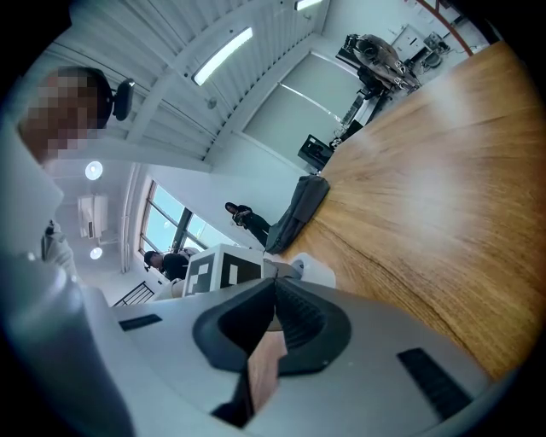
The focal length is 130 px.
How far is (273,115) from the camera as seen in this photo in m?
2.747

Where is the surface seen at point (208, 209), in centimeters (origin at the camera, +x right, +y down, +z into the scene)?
(-175.4, -15.2, 325.6)

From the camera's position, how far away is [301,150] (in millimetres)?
2283

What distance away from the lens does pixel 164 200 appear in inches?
146.16

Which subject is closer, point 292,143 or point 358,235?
point 358,235

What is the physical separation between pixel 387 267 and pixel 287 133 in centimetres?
337.6

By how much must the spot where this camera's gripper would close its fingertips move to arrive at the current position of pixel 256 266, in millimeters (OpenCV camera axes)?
(-12, 5, 31)

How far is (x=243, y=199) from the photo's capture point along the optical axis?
3127 mm

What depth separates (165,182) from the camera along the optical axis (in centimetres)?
318.1

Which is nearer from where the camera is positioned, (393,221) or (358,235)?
(393,221)

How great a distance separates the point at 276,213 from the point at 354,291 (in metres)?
2.971

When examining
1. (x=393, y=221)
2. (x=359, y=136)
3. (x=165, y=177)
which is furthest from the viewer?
(x=165, y=177)

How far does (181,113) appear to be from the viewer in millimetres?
1507

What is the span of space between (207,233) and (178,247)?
142.8 cm

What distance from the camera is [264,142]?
113.30 inches

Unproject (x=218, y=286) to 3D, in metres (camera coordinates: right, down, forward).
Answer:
(-0.046, 0.060, 0.095)

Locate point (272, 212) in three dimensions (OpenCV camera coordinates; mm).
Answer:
(-29, -54, 3129)

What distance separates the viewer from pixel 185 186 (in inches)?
124.69

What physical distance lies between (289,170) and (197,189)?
8.101ft

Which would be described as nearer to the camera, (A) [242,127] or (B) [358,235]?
(B) [358,235]

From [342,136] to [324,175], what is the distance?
2540 mm

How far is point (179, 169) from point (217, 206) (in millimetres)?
1629

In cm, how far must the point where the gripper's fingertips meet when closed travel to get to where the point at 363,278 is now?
15.3

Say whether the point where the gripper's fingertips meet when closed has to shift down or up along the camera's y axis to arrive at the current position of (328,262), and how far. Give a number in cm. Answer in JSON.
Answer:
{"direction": "down", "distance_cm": 5.1}

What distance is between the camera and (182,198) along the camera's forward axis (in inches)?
127.76

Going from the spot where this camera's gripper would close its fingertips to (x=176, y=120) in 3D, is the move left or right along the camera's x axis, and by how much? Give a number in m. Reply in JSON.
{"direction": "left", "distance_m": 1.608}

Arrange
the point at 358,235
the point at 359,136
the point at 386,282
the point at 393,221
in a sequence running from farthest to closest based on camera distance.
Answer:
the point at 359,136, the point at 358,235, the point at 393,221, the point at 386,282
